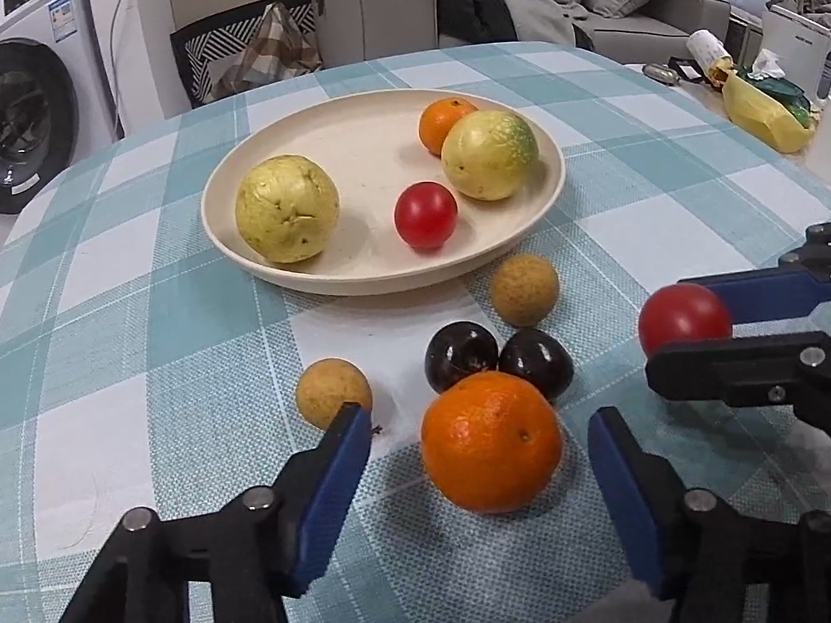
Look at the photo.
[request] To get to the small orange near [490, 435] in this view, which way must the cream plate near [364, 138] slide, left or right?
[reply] right
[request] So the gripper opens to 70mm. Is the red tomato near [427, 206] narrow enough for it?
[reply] Yes
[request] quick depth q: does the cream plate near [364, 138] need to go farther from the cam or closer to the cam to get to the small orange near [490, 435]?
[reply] closer
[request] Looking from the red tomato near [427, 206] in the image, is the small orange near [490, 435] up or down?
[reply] down
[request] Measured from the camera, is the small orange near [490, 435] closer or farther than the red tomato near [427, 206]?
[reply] closer
